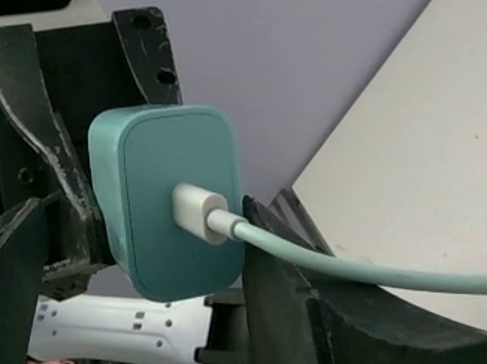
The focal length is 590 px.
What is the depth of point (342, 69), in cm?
73.2
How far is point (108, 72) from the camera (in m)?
0.23
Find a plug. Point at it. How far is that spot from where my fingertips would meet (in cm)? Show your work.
Where the fingertips would meet: pixel (140, 214), depth ≈ 14.9 cm
Plug: pixel (157, 191), depth ≈ 13.1 cm
Forward = object depth - fingertip depth = 13.1 - 14.9 = -1.8 cm
Right of the fingertips ≈ 0.4 cm
Down from the fingertips ≈ -0.7 cm
Total distance = sqrt(forward^2 + right^2 + down^2) = sqrt((-1.8)^2 + 0.4^2 + (-0.7)^2) = 2.0 cm
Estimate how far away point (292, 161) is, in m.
0.78
